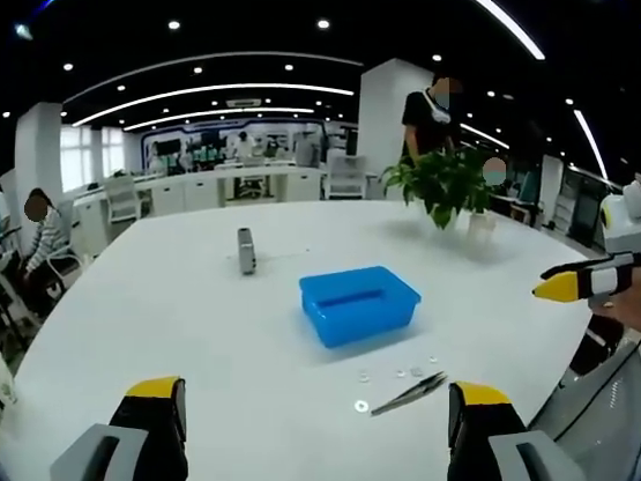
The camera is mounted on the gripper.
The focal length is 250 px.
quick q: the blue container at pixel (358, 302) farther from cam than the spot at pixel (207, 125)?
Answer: No.
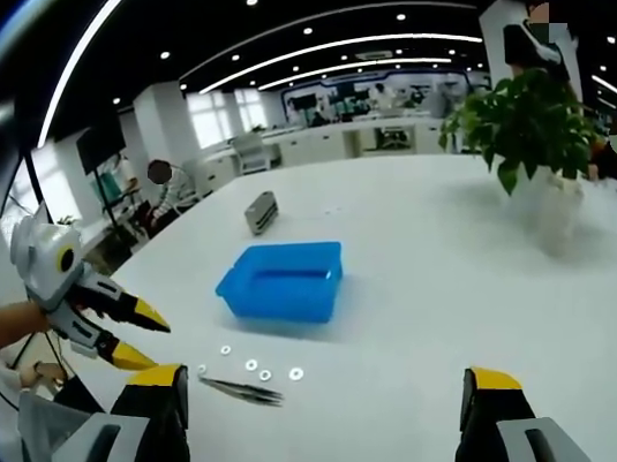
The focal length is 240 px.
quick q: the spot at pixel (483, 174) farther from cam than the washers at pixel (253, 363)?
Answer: Yes.
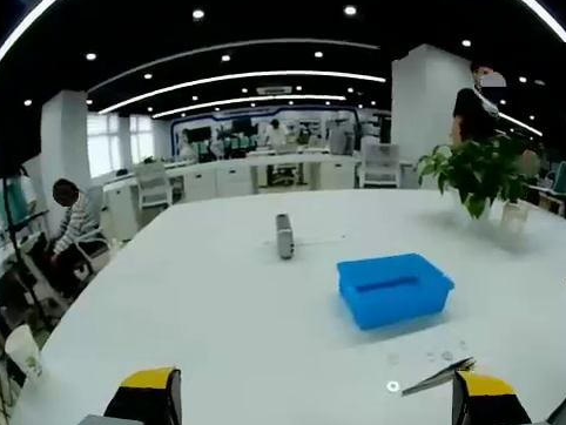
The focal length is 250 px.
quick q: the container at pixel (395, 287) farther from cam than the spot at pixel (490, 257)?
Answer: No.
